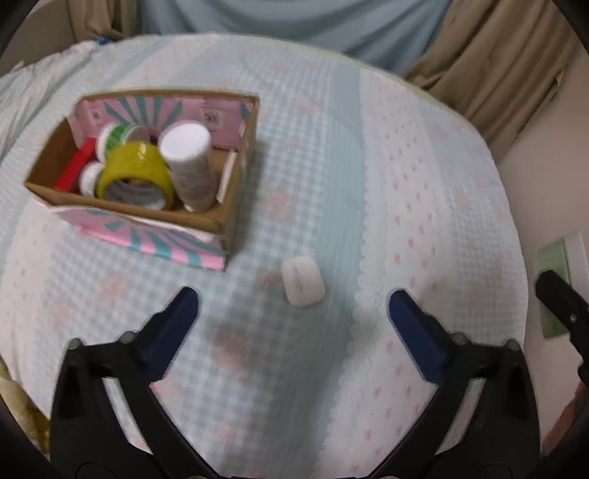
Prompt: Estimate the camera's range to the yellow tape roll at (134, 175). (Unit: inches)
Response: approximately 7 inches

Prompt: depth check: the white-capped bottle at (190, 164) vs the green-striped jar at (114, 138), which is farther
Response: the green-striped jar

Prompt: which is nearer, the small white case at (303, 281) or the cardboard box at (228, 206)
Response: the cardboard box

Prompt: If you measured straight from the small white case at (303, 281) to the yellow tape roll at (134, 175) with a ruler, what would you get in inches?
Response: approximately 8 inches

Prompt: Depth estimate for the spot at (139, 270), please. (Unit: inches)
Response: approximately 8 inches

Prompt: Camera-to-spot at (198, 170) range in inches?
Response: approximately 8 inches

Prompt: Can you estimate how far the cardboard box at (228, 206) is from the spot at (139, 270) in inches?
Response: approximately 6 inches

